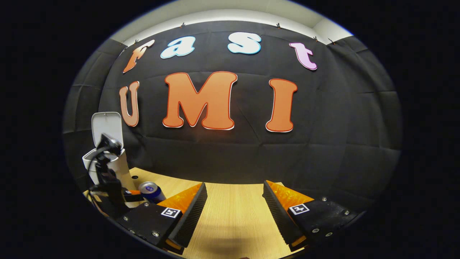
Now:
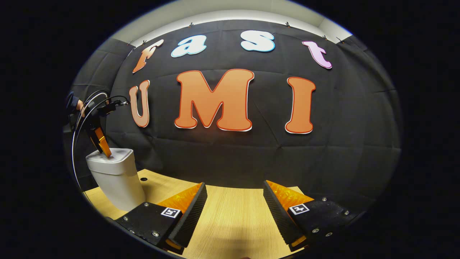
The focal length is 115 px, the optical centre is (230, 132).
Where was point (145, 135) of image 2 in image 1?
[134, 133]
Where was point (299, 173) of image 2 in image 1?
[281, 170]
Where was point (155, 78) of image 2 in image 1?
[144, 79]
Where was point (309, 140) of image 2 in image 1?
[289, 138]
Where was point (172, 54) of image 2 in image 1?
[162, 55]
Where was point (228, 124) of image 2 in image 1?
[212, 123]
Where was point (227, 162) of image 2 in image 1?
[212, 158]
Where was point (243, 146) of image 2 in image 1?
[226, 144]
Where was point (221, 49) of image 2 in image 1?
[209, 52]
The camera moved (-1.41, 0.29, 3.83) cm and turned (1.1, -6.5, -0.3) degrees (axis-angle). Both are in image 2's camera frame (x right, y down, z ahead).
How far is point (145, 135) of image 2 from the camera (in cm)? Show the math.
Same point in image 1: (134, 133)
Lens distortion: too large to triangulate
Estimated depth ≈ 55.2 cm
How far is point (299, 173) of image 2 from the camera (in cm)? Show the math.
Same point in image 1: (281, 170)
Lens distortion: too large to triangulate
Estimated depth ≈ 50.1 cm
